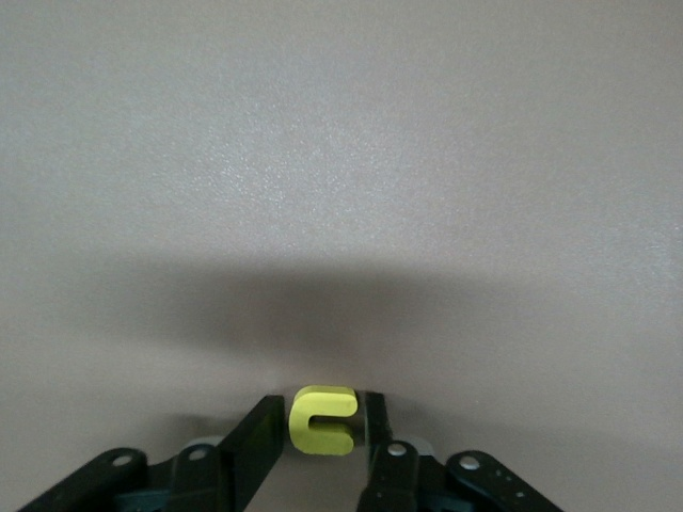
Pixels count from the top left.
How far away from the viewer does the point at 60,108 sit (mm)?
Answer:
143 mm.
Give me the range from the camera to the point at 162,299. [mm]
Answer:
148 mm.
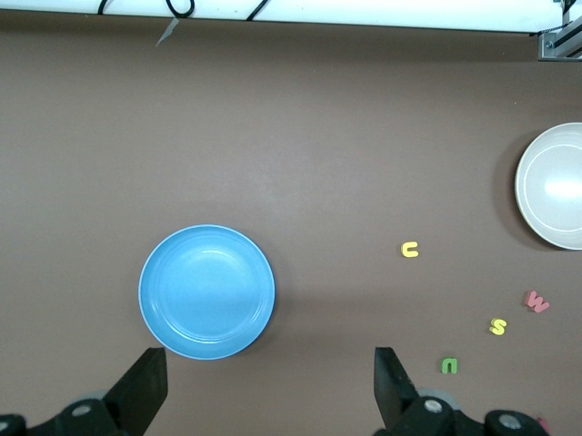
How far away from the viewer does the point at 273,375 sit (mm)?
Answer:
537 mm.
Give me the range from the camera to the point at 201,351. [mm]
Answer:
519 mm.
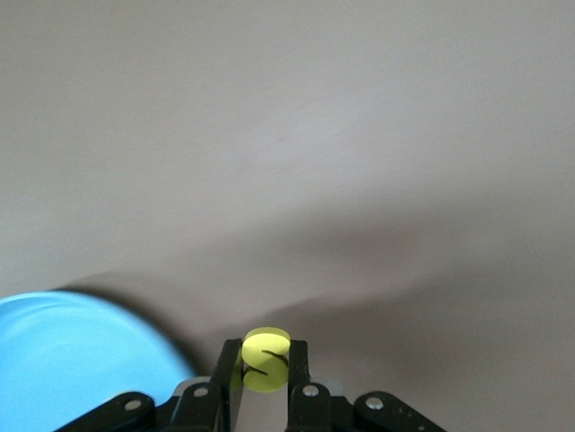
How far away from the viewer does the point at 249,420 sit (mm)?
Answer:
240 mm.
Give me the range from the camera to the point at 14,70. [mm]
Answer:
243 mm.
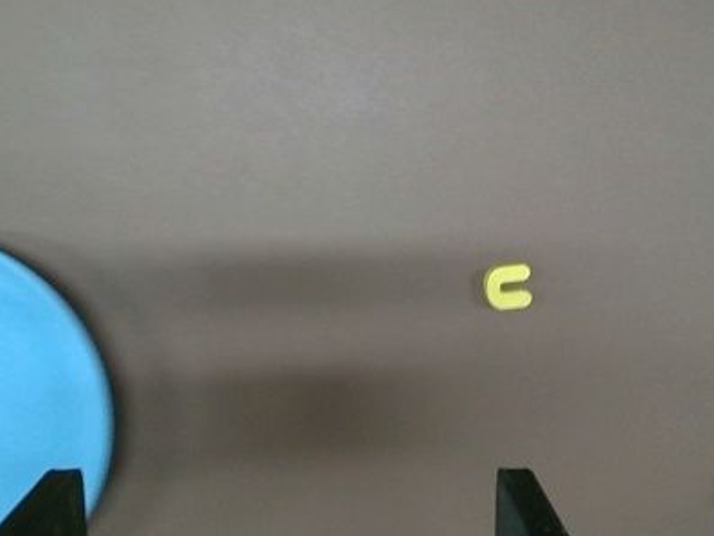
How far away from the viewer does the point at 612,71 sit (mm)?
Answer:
376 mm.
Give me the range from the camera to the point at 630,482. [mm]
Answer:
410 mm.
